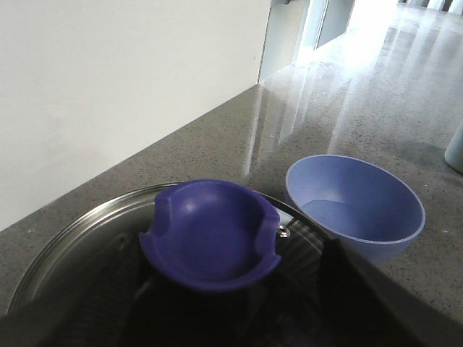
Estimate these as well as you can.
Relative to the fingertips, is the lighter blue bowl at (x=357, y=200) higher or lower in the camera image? Higher
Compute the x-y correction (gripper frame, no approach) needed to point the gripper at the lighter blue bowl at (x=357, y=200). 6.5 inches right / 5.4 inches down
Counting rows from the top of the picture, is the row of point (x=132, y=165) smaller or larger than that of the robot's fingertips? Smaller
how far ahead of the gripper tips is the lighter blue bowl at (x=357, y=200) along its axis About 12.2 inches
